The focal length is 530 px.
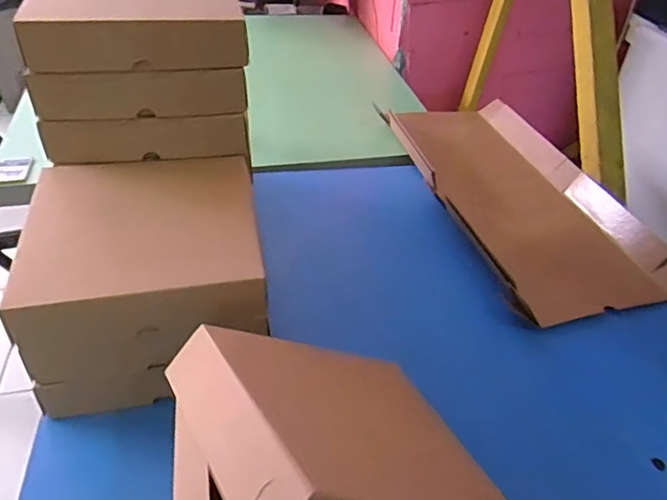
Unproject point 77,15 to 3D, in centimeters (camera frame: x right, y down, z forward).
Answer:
(-25.8, -23.8, 56.4)

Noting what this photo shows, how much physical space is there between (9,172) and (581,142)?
0.965 meters

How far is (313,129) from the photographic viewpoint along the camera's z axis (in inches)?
41.82

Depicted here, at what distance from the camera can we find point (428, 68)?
1.327 meters

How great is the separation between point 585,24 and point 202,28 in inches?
26.26

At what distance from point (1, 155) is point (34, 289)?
1.849 feet

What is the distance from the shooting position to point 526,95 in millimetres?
1173

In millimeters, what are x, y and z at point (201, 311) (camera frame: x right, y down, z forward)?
(-125, 59, 520)

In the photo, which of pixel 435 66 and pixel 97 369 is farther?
pixel 435 66

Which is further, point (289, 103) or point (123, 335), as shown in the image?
point (289, 103)

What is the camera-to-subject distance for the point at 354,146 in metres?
1.032

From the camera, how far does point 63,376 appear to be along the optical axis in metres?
0.537

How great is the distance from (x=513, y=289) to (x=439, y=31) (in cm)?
84.0

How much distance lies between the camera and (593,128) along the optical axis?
87.5 cm

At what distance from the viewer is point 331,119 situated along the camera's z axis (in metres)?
1.061

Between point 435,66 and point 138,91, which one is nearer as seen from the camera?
point 138,91

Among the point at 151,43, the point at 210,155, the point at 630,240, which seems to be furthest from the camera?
the point at 630,240

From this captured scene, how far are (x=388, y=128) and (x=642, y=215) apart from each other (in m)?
0.717

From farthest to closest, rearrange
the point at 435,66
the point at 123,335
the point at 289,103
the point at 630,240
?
the point at 435,66 → the point at 289,103 → the point at 630,240 → the point at 123,335

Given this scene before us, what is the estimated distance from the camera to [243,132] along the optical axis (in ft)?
2.165

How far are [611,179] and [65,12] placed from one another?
0.815 meters

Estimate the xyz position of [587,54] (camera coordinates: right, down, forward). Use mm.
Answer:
(437, -337, 883)

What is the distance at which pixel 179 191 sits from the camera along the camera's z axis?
640mm
